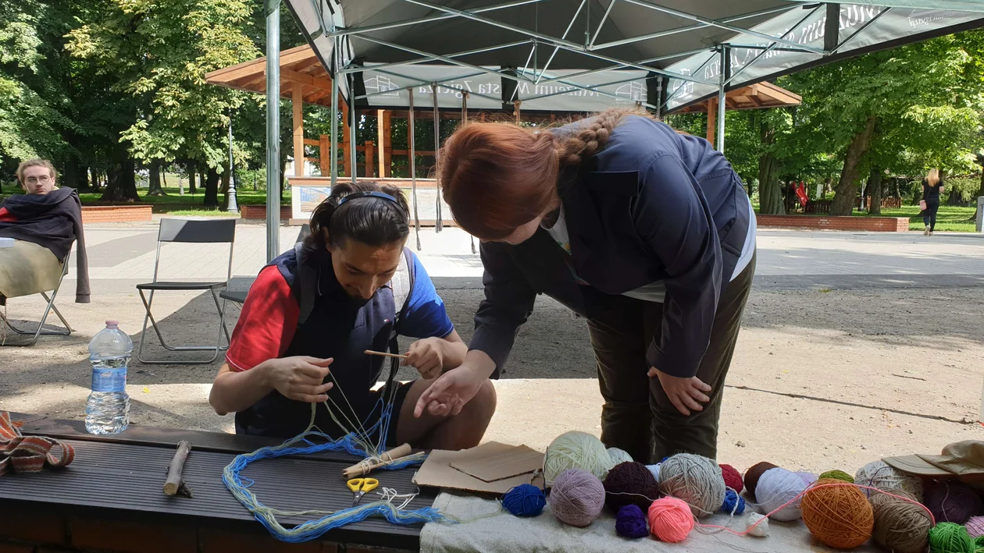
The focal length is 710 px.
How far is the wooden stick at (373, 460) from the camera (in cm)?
160.6
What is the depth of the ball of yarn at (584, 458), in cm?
144.7
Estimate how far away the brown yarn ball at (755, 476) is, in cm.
147.9
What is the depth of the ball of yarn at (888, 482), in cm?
136.9
